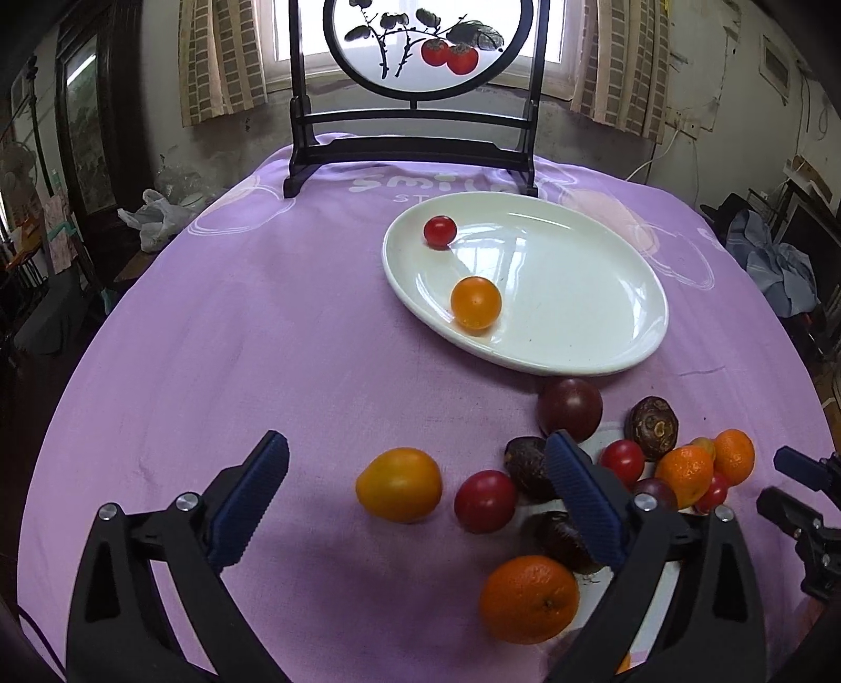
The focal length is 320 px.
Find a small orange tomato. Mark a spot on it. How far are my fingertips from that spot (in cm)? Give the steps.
Where the fingertips would meet: at (415, 430), depth: about 13.1 cm
Small orange tomato: at (476, 303), depth: about 20.9 cm
Forward = object depth - fingertip depth = 20.9 - 13.1 = 7.8 cm
Right of the fingertips: about 4.0 cm
Down from the fingertips: about -6.2 cm
Straight-line distance = sqrt(forward^2 + right^2 + down^2) = sqrt(7.8^2 + 4.0^2 + (-6.2)^2) = 10.7 cm
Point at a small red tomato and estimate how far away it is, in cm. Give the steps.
Pixel: (440, 231)
Edges: (423, 233), (457, 233)
Size in the image = 457 - 423 = 34 px
Actual size: about 3.1 cm
Distance from the camera = focal length * actual size / size in the image = 320 * 3.1 / 34 = 29.2 cm
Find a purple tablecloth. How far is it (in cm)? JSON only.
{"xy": [263, 316], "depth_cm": 23.7}
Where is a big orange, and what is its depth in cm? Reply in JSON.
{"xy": [530, 599], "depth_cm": 9.4}
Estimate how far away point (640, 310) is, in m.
0.236
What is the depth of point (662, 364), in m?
0.220
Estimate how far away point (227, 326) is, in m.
0.228
